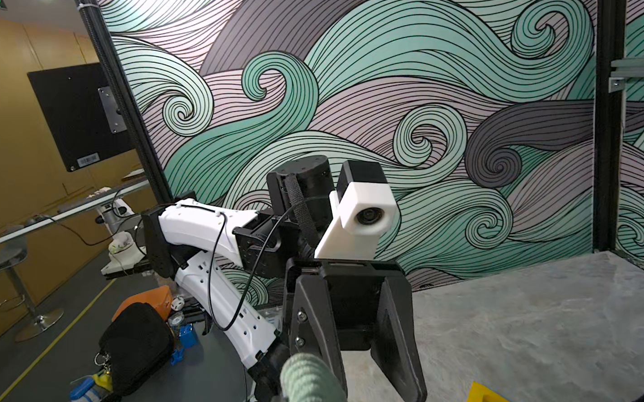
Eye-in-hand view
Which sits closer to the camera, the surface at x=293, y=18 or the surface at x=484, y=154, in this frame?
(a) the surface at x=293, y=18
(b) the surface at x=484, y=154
(a)
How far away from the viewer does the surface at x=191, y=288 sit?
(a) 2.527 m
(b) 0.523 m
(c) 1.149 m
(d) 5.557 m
(b)
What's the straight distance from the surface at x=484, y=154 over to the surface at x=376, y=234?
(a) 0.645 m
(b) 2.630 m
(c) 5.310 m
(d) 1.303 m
(a)
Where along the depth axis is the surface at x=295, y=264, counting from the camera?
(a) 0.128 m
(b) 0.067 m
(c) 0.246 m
(c)
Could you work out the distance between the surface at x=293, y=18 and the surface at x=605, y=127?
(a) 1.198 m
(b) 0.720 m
(b)
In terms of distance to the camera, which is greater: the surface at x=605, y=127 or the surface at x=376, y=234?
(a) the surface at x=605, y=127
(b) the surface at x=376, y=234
(a)
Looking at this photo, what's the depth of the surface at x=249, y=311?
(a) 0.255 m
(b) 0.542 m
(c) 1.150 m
(b)
